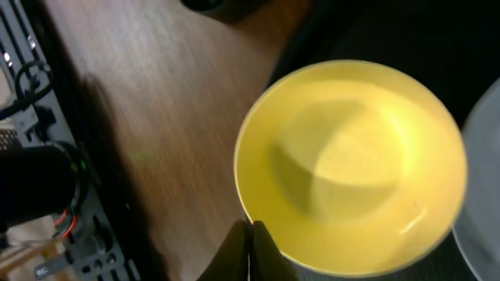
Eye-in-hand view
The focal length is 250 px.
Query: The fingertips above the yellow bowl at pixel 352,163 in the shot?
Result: no
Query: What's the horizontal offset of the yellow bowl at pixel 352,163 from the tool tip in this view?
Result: right by 7.2 centimeters
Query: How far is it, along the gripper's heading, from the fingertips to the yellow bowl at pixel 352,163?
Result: 8.0 centimeters
